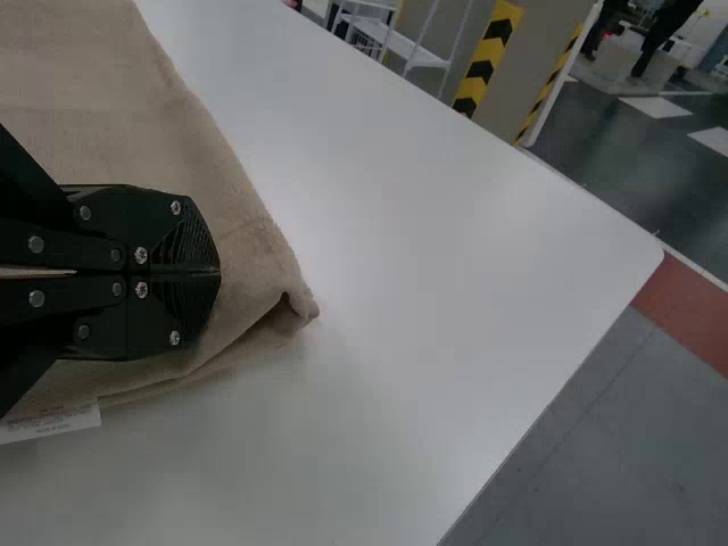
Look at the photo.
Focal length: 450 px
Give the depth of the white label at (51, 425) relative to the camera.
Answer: 163 millimeters
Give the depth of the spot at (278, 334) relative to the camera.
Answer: 221 millimeters
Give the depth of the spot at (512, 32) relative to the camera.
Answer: 2078 millimeters
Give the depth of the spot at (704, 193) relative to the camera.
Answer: 3744 millimeters
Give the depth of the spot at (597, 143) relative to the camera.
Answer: 3858 millimeters
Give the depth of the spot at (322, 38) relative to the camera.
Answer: 638 millimeters
